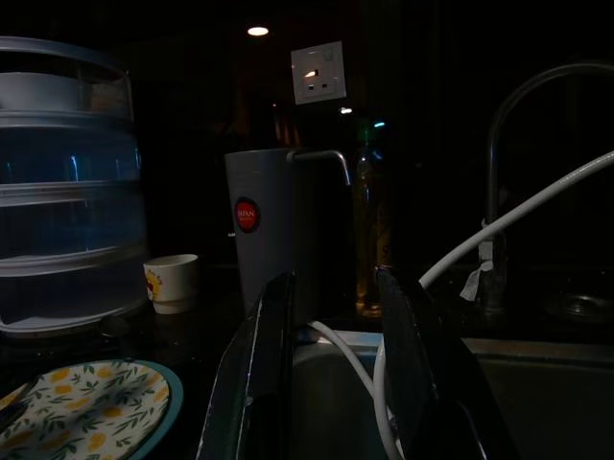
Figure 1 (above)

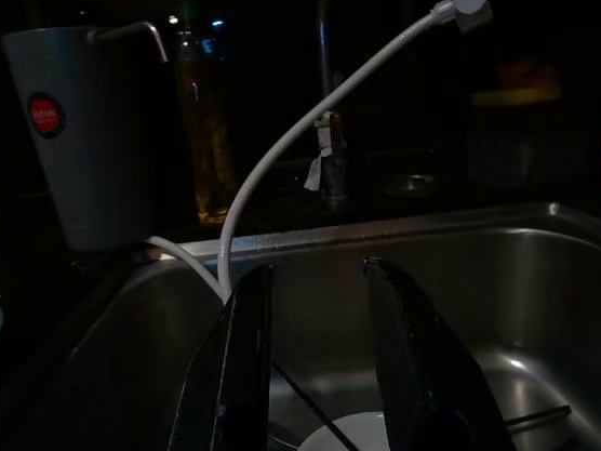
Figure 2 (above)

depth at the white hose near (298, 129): 432 millimetres.
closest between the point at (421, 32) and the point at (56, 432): The point at (56, 432).
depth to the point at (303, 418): 499 millimetres.
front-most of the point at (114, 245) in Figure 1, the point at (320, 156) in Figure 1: The point at (320, 156) in Figure 1.
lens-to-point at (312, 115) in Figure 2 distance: 435 millimetres.
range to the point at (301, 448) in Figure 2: 441 millimetres.
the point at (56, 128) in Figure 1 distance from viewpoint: 548 millimetres.
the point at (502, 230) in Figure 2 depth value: 519 millimetres.
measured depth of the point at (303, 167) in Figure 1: 497 millimetres.
